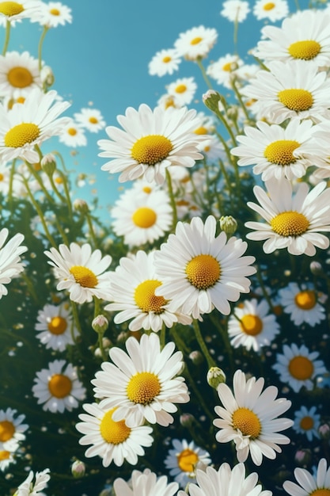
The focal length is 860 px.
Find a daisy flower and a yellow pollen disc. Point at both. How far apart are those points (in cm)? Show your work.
Daisy flower: at (151, 143), depth ≈ 34.4 cm
Yellow pollen disc: at (151, 149), depth ≈ 34.2 cm
Offset across the image ≈ 0.3 cm
Depth offset = 34.4 − 34.2 = 0.2 cm
Straight-line distance = √(offset across the image² + depth offset²) = √(0.3² + 0.2²) = 0.4 cm
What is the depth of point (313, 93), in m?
0.366
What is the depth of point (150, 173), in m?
0.332
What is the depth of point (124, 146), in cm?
35.0
